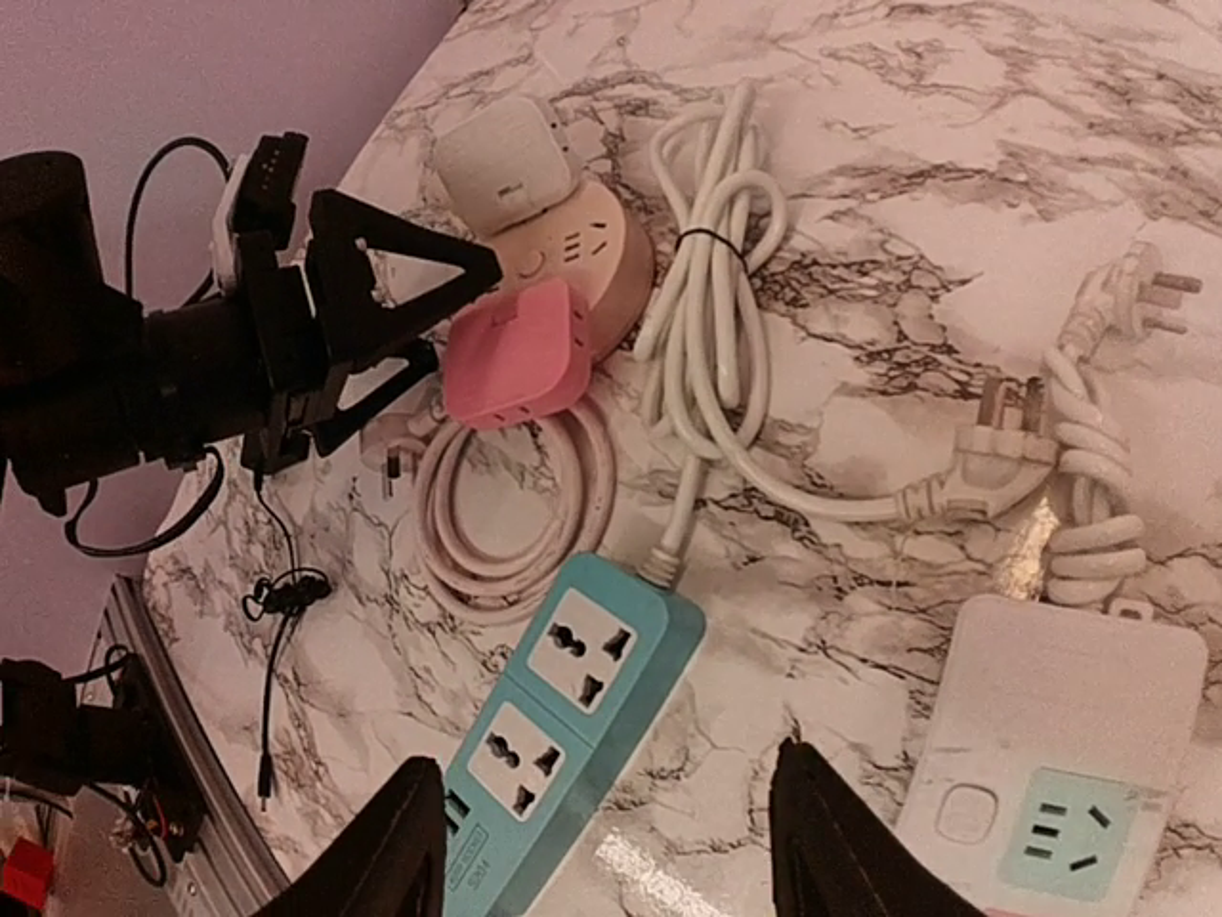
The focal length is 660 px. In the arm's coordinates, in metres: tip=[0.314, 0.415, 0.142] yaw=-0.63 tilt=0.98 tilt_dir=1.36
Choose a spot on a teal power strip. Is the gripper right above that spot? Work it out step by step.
Teal power strip: pixel (564, 717)
Where the gripper would land: (808, 741)
Gap right in the image ≈ -0.076 m
Gap up in the image ≈ 0.013 m
Image right, in the arm's axes = (cos(yaw), sin(yaw)) = (cos(-0.63), sin(-0.63)) = (0.808, -0.589)
Image up, in the arm's axes = (-sin(yaw), cos(yaw)) = (0.589, 0.808)
Move = gap right * image right + gap up * image up = -0.076 * (0.808, -0.589) + 0.013 * (0.589, 0.808) = (-0.054, 0.055) m
New position = tip + move = (0.314, 0.415) + (-0.054, 0.055) = (0.260, 0.470) m
Length of the move = sqrt((-0.054)^2 + 0.055^2) = 0.077 m
Lined up (within 0.02 m)? 0.077 >= 0.02, so no
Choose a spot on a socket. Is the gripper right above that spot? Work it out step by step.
Socket: pixel (583, 249)
Where the gripper would land: (808, 741)
Gap right in the image ≈ -0.066 m
Gap up in the image ≈ 0.208 m
Image right, in the arm's axes = (cos(yaw), sin(yaw)) = (cos(-0.63), sin(-0.63)) = (0.808, -0.589)
Image up, in the arm's axes = (-sin(yaw), cos(yaw)) = (0.589, 0.808)
Move = gap right * image right + gap up * image up = -0.066 * (0.808, -0.589) + 0.208 * (0.589, 0.808) = (0.069, 0.207) m
New position = tip + move = (0.314, 0.415) + (0.069, 0.207) = (0.383, 0.622) m
Length of the move = sqrt(0.069^2 + 0.207^2) = 0.218 m
Lined up (within 0.02 m)? 0.218 >= 0.02, so no
